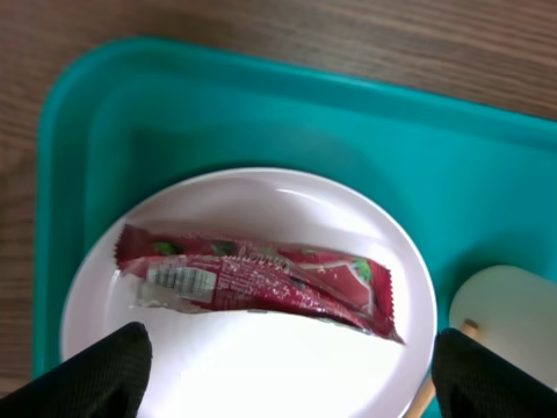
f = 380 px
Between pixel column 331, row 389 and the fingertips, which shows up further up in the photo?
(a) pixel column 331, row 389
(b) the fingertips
b
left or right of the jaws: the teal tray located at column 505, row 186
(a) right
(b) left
a
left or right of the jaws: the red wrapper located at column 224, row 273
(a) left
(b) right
a
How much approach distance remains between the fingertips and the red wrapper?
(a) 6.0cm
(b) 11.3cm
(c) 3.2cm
a
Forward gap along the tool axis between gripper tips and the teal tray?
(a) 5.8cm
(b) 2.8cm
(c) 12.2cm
c
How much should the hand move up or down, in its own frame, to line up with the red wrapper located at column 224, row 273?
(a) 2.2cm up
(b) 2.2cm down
b
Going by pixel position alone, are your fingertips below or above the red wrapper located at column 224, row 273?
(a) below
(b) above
a
